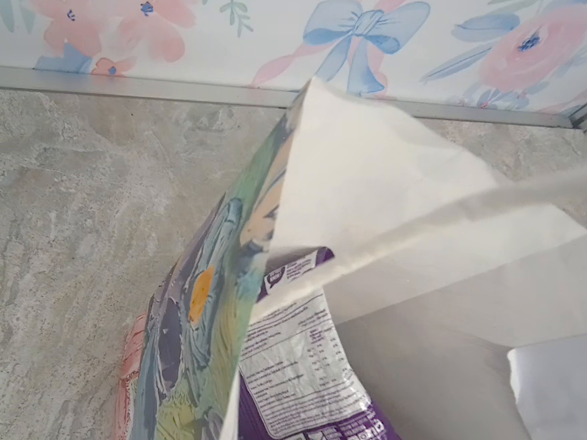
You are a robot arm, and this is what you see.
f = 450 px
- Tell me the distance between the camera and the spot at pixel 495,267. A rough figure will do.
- 20cm
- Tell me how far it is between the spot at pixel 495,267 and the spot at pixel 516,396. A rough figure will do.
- 6cm
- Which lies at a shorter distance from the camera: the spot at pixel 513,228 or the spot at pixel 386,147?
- the spot at pixel 386,147
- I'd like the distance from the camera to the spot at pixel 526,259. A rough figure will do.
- 19cm
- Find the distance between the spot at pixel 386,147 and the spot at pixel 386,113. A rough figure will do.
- 1cm
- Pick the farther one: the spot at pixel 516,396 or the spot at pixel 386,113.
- the spot at pixel 516,396
